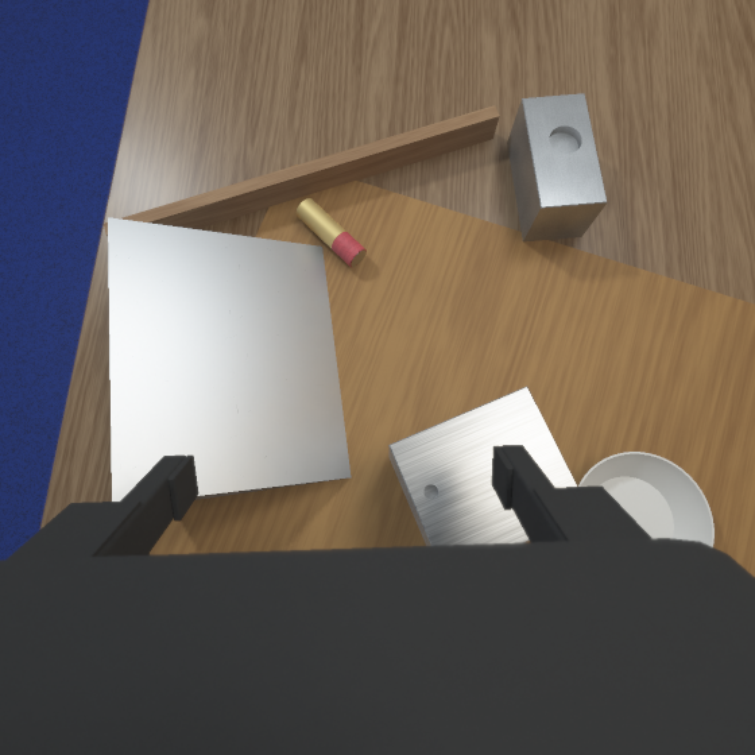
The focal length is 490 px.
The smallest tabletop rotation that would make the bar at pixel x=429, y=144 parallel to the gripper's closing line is 16 degrees.
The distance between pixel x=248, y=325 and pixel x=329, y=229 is 79 millimetres.
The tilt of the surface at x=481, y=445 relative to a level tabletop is 0 degrees.
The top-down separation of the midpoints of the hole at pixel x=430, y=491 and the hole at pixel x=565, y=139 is 215 millimetres.
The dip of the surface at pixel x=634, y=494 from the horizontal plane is 0 degrees.
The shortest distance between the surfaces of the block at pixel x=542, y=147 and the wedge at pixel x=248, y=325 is 126 millimetres.
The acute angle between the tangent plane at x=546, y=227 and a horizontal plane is 90 degrees.
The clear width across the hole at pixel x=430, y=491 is 6 millimetres.
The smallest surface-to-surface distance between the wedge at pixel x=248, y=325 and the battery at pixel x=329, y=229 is 4 millimetres.
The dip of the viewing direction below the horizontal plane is 77 degrees.
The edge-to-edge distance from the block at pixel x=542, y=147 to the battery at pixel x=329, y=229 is 99 millimetres.
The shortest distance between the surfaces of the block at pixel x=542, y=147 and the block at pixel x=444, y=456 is 111 millimetres.
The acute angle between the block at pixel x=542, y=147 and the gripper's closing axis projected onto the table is 87 degrees.
